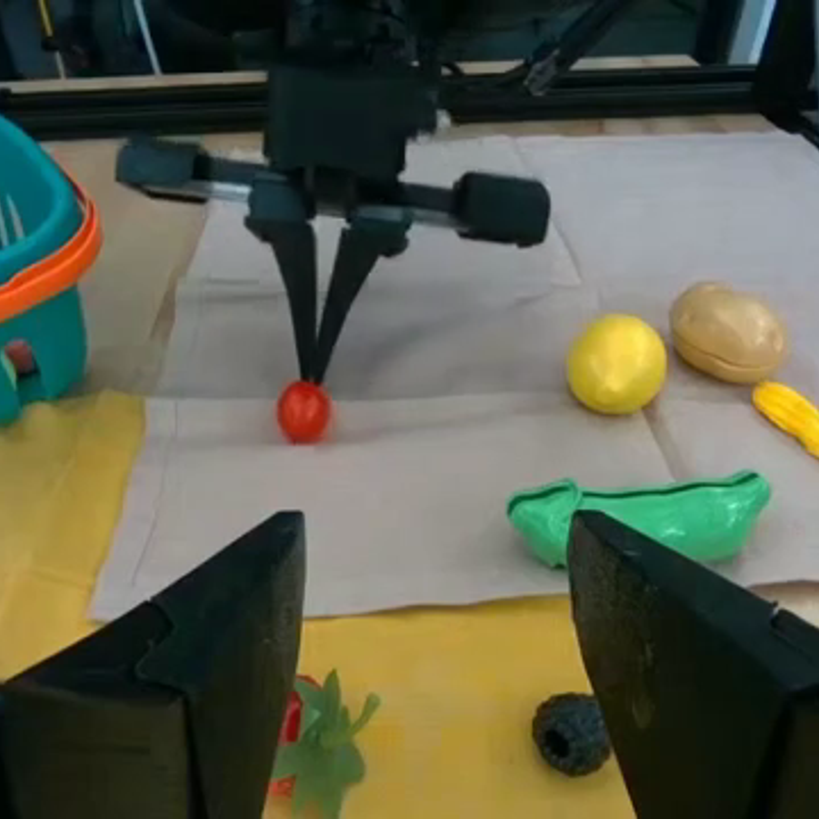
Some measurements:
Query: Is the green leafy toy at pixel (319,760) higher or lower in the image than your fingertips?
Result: Lower.
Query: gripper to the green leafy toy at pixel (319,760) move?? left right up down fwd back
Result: 26 millimetres to the left, 105 millimetres down, 64 millimetres forward.
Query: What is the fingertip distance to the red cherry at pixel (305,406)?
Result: 215 millimetres.
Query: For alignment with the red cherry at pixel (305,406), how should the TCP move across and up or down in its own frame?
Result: 41 millimetres to the left, 49 millimetres down.
